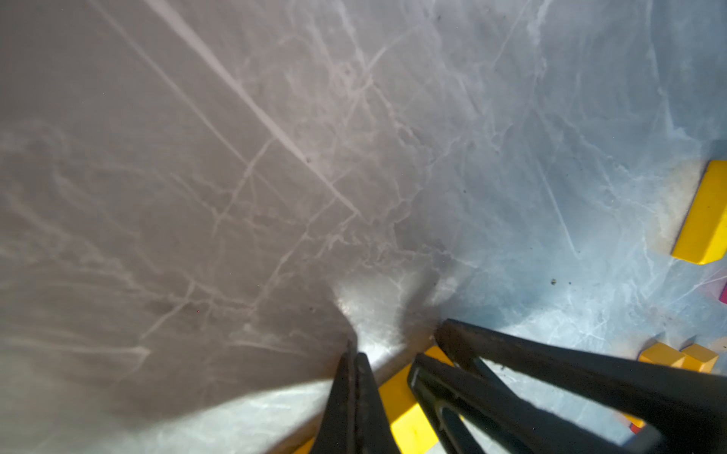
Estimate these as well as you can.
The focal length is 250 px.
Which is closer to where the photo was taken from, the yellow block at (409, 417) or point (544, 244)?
yellow block at (409, 417)
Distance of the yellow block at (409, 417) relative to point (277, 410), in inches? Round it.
2
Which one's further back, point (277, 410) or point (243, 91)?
point (277, 410)
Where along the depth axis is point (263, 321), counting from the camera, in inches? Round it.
3
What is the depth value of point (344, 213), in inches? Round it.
3
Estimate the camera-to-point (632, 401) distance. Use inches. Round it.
3
